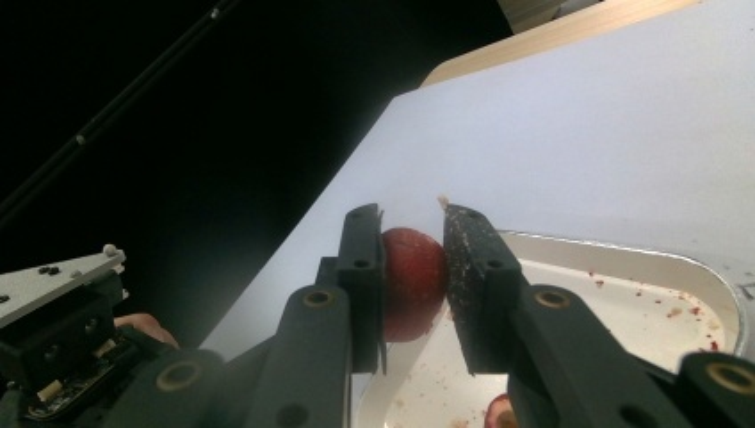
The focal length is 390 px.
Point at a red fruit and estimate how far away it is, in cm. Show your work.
Pixel: (414, 275)
Opposite edges: (413, 230), (415, 337)
Apparent size = √((415 - 413)² + (337 - 230)²) = 107 px
Real size ≈ 2.7 cm
Depth = focal length · real size / apparent size = 390 · 2.7 / 107 = 9.8 cm
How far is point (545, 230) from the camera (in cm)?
23.9
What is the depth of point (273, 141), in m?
1.147
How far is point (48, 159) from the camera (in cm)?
93.1
